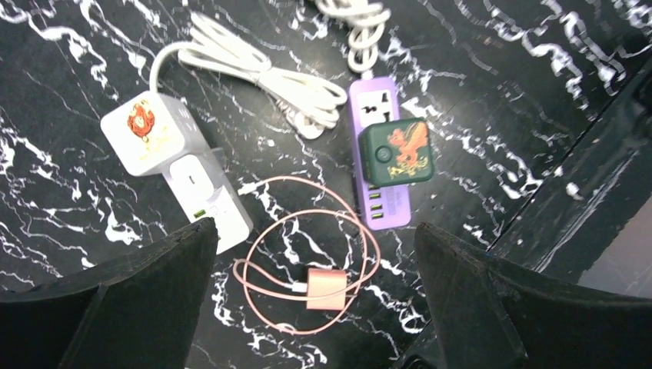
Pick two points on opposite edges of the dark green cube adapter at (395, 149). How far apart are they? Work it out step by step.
Actual span ≈ 5.4 cm
Endpoints: (391, 122), (400, 183)
Apparent span = √((400 − 391)² + (183 − 122)²) = 62 px
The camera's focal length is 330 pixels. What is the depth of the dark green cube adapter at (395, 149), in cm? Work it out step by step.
Distance = focal length × actual span / apparent span = 330 × 5.4 / 62 = 28.7 cm
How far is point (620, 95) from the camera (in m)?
0.396
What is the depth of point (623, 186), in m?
0.405
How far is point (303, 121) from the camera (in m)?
0.338
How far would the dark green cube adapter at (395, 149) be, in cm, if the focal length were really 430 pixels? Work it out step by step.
Distance = focal length × actual span / apparent span = 430 × 5.4 / 62 = 37.5 cm
